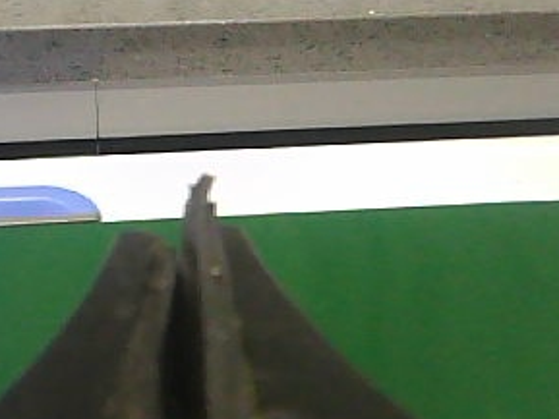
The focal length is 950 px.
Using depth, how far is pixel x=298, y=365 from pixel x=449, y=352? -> 31.0cm
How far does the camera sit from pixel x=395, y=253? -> 43.4cm
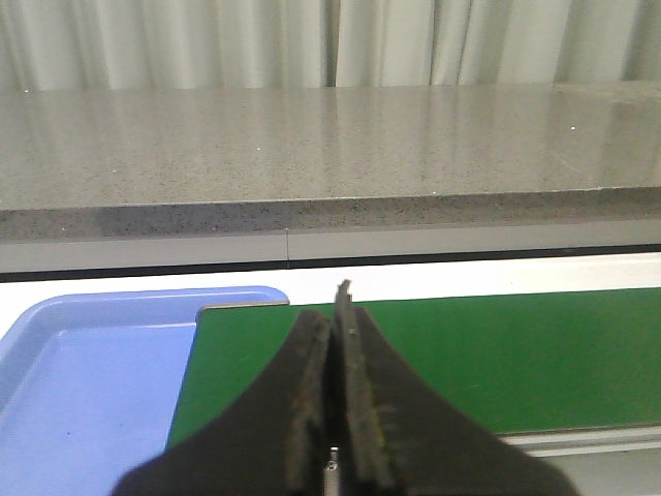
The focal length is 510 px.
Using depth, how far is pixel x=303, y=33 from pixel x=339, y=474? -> 115.4cm
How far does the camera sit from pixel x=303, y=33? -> 113.8cm
